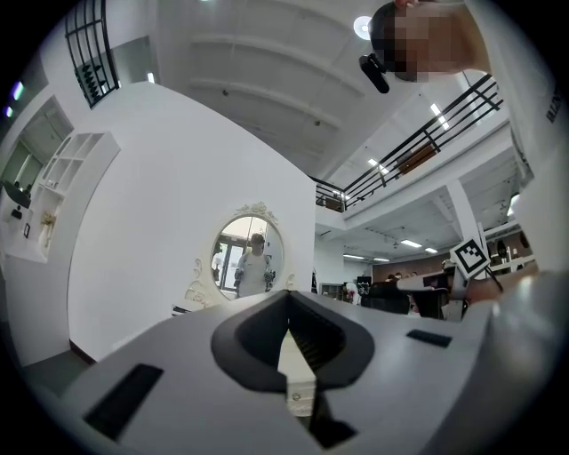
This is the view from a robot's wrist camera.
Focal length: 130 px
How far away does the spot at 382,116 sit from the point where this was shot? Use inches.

roughly 104.9 in

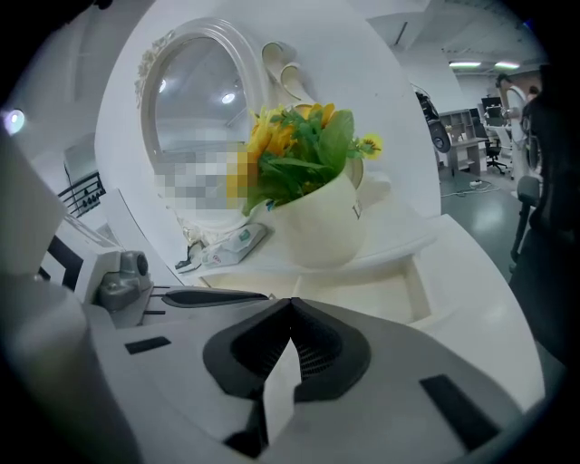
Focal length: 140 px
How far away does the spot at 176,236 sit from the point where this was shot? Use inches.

roughly 22.2 in

